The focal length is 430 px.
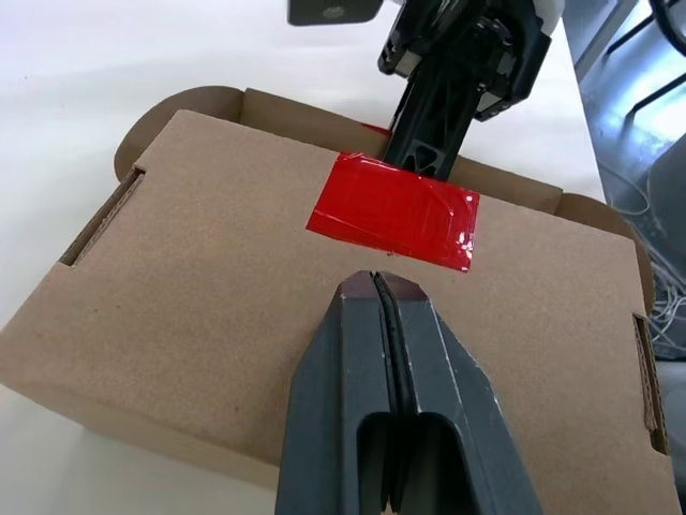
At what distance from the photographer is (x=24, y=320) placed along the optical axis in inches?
3.52

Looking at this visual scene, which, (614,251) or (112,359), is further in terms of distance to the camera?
(614,251)

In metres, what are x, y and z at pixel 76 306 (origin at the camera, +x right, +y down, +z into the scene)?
(-0.059, 0.010, 0.092)

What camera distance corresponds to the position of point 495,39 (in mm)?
146

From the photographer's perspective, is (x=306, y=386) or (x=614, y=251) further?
(x=614, y=251)

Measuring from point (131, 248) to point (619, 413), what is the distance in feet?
0.399

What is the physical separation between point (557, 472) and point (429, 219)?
0.068 m

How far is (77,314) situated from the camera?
91mm

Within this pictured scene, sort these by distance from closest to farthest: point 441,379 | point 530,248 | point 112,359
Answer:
point 441,379 → point 112,359 → point 530,248

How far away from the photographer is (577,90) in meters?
0.288

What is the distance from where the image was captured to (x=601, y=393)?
9.8 cm

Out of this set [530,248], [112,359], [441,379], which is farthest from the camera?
[530,248]

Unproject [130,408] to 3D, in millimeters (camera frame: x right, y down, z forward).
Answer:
(-41, 29, 81)

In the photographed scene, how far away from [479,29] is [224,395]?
143 mm

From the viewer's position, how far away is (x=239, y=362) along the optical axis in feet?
0.292

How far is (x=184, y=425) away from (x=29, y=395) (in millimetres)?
41

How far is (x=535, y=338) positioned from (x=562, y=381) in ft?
0.037

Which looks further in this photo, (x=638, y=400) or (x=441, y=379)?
(x=638, y=400)

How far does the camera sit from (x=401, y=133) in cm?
15.5

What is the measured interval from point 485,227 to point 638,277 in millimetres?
45

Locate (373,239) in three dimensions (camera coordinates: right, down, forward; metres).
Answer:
(0.008, -0.005, 0.114)

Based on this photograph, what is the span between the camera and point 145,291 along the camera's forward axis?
9.6 cm

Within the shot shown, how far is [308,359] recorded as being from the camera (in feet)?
0.219
